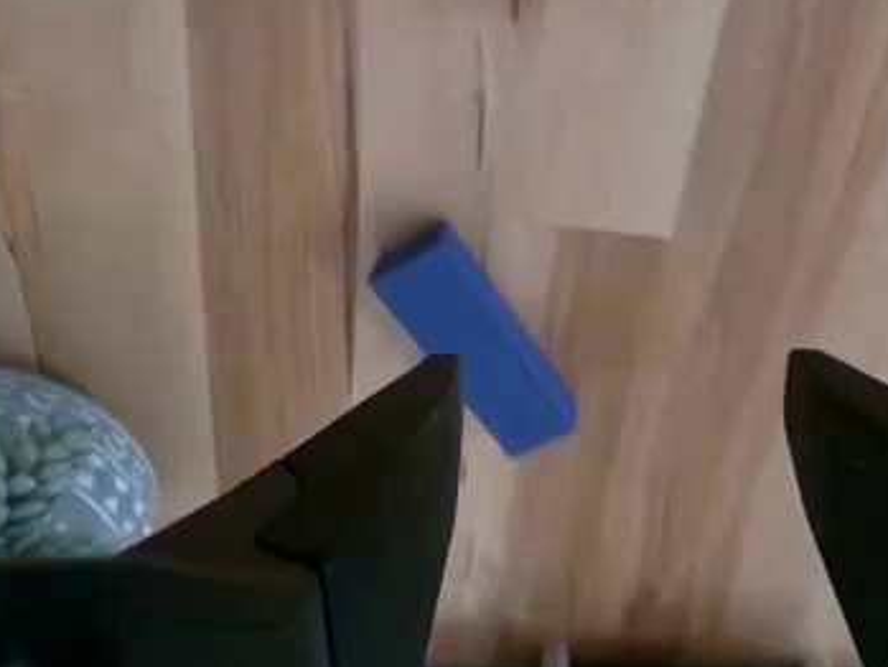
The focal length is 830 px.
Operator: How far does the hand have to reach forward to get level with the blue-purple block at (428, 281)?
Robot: 117 mm
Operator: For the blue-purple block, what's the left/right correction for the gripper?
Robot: left by 47 mm
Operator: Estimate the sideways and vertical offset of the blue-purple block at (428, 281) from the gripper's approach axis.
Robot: left by 47 mm; down by 35 mm
